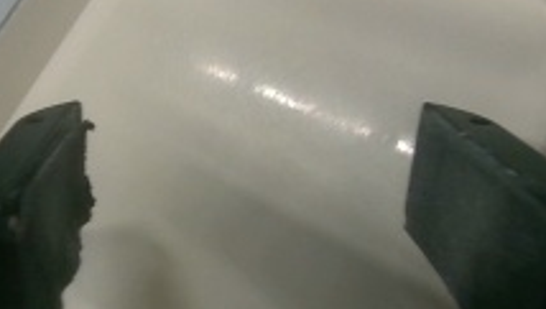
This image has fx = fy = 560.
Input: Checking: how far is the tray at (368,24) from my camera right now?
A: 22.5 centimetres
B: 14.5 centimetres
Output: B
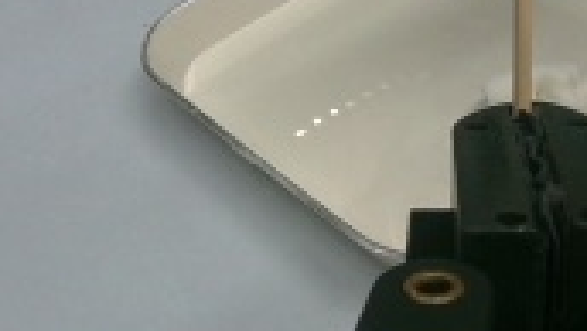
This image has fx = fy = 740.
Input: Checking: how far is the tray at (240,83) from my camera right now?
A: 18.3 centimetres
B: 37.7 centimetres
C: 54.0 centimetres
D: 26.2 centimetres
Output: D
